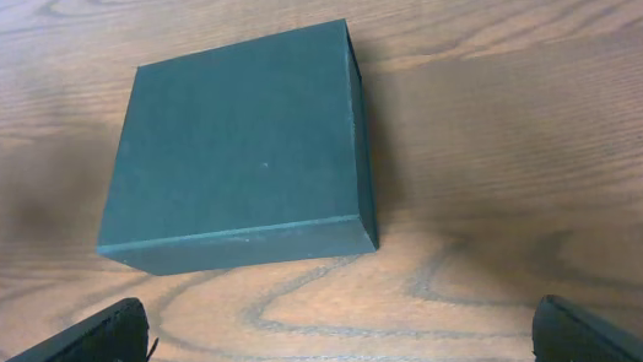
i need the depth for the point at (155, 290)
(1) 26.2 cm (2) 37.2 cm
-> 2
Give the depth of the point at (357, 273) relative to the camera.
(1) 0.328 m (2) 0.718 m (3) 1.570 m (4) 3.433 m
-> 1
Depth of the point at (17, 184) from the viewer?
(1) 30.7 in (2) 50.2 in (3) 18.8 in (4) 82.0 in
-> 3
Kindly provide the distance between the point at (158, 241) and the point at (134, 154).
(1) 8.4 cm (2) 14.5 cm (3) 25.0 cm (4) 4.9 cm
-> 1
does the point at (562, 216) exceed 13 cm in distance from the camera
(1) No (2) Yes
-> 2
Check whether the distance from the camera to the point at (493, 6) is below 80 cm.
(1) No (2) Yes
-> 2
